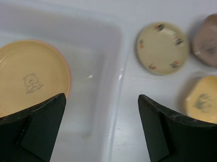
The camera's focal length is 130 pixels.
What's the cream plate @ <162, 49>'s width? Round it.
6 inches.
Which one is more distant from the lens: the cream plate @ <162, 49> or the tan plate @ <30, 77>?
The cream plate.
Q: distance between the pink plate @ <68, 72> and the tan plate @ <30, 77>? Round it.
4 inches.
